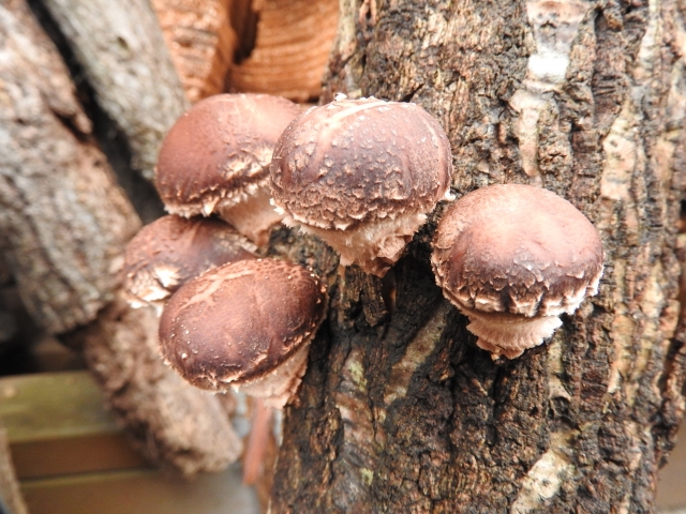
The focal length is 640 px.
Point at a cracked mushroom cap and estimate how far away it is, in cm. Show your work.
Position in the image: (362, 177)
Edge pixels: (272, 190), (450, 164)
Size in pixels = √((450 − 272)² + (190 − 164)²) = 180 px
Real size ≈ 4.8 cm
Depth = focal length × real size / size in pixels = 640 × 4.8 / 180 = 17.1 cm
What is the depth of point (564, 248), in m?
0.167
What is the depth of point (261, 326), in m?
0.196
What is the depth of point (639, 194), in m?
0.205
